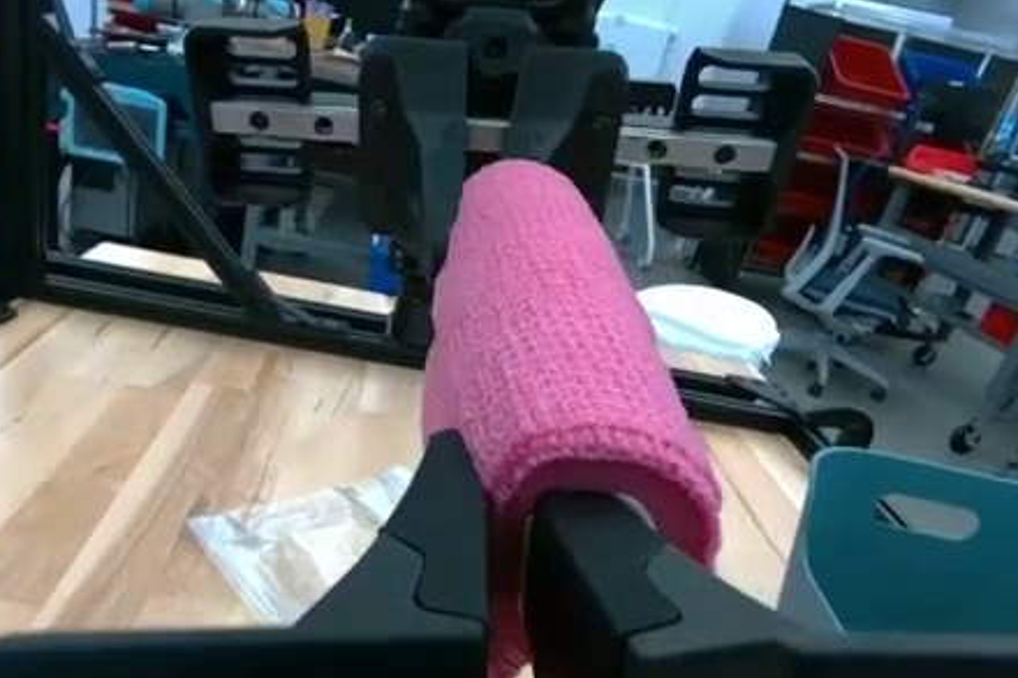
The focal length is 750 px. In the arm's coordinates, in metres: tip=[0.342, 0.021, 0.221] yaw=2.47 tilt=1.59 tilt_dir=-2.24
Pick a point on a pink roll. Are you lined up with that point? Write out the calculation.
Pink roll: at (551, 389)
Where the gripper would land if lowered vertically: (502, 472)
Error right in the picture ≈ 0.002 m
Error up in the picture ≈ -0.010 m, after correcting for the viewing angle (in raw pixels, the point is above the landing spot)
Picture right, in the arm's axes = (cos(yaw), sin(yaw)) = (cos(2.47), sin(2.47)) = (-0.783, 0.622)
Picture up, in the arm's axes = (-sin(yaw), cos(yaw)) = (-0.622, -0.783)
Move = error right × picture right + error up × picture up = 0.002 × (-0.783, 0.622) + (-0.010) × (-0.622, -0.783) = (0.005, 0.009) m
Target = tip + move = (0.342, 0.021) + (0.005, 0.009) = (0.347, 0.030) m
Length of the move = √(0.005² + 0.009²) = 0.010 m
Lined up (within 0.02 m)? 0.010 < 0.02, so yes
